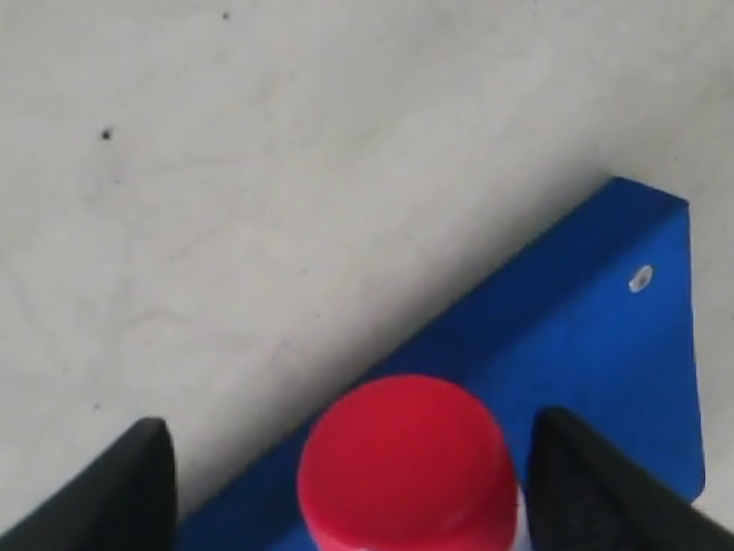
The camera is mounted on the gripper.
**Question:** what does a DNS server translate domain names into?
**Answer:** IP addresses

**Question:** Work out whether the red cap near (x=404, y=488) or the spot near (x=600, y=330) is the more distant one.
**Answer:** spot near (x=600, y=330)

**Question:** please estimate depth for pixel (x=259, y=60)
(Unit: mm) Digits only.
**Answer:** 135

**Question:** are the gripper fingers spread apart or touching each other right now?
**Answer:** The fingers are spread apart.

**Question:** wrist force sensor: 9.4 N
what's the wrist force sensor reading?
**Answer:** The wrist force sensor reads 9.4 N.

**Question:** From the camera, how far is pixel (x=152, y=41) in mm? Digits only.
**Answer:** 123

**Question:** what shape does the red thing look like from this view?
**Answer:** Round, roughly circular

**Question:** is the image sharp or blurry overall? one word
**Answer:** Blurry

